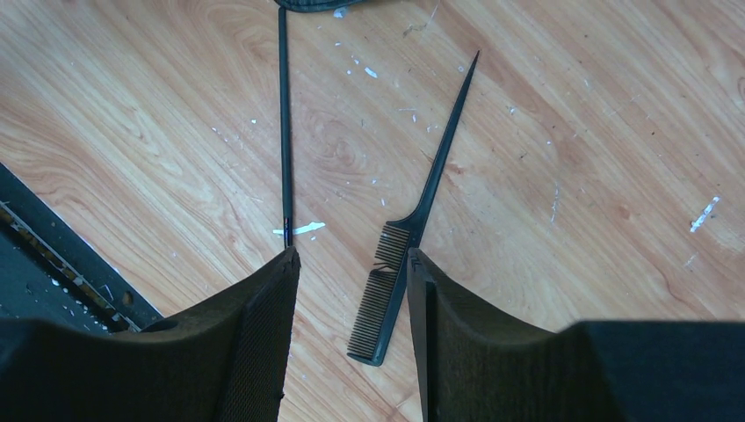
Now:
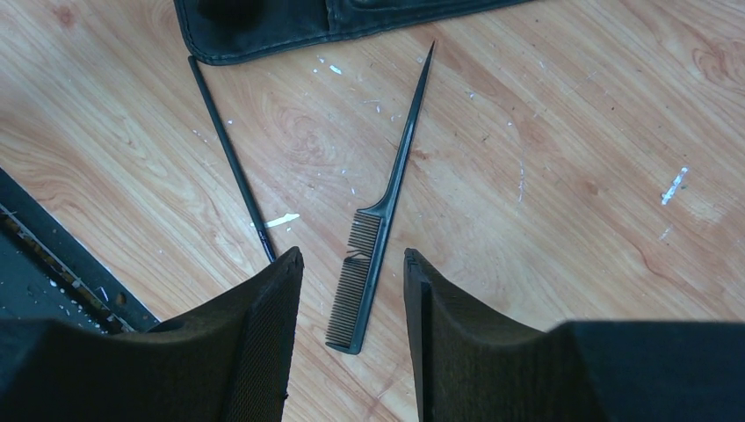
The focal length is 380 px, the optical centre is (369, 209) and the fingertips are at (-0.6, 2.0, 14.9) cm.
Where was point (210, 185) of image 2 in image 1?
[230, 188]
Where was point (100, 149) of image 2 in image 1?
[107, 141]
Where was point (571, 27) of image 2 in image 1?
[620, 46]
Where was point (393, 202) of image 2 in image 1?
[424, 215]
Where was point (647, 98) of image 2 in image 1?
[688, 124]
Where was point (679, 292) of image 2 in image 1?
[697, 317]
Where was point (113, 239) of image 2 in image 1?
[122, 239]
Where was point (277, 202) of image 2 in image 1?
[302, 210]
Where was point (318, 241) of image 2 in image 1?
[344, 252]
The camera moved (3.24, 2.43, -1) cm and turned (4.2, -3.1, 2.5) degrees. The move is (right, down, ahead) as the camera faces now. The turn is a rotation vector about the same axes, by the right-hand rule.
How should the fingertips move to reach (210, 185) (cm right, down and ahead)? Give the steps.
Same point in image 1: (230, 188)
Lens distortion: small
Without the rotation = (230, 188) rotated by (-4.2, 3.1, -2.5) degrees = (253, 222)
Shift in x = 253 - 210 = 43 px
Pixels from centre = 253 - 369 = -116 px
Depth = (focal length × move right - pixels from centre × move ahead) / shift = (380 × 3.24 - (-116) × (-1)) / 43 = (1231.2 - 116) / 43 = 1115.2 / 43 = 25.9 cm
Right of the camera = (x - centre x) × depth / focal length = (210 - 369) × 25.9 / 380 = -10.8 cm
Down from the camera = (y - centre y) × depth / focal length = (185 - 209) × 25.9 / 380 = -1.6 cm
Offset = (right, down, depth) - fingertips = (-10.8, -1.6, 25.9) - (-0.6, 2.0, 14.9) = (-10.2, -3.6, 11.0) cm
Between the fingers? no
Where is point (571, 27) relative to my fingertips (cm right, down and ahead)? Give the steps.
Same point in image 1: (620, 46)
Lens distortion: small
Without the rotation = (620, 46) rotated by (-4.2, 3.1, -2.5) degrees = (636, 62)
Shift in x = 636 - 571 = 65 px
Pixels from centre = 636 - 369 = 267 px
Depth = (focal length × move right - pixels from centre × move ahead) / shift = (380 × 3.24 - 267 × (-1)) / 65 = (1231.2 - (-267)) / 65 = 1498.2 / 65 = 23.0 cm
Right of the camera ≈ 12.4 cm
Down from the camera ≈ -11.2 cm
Offset = (right, down, depth) - fingertips = (12.4, -11.2, 23.0) - (-0.6, 2.0, 14.9) = (13.0, -13.2, 8.1) cm
Between the fingers? no
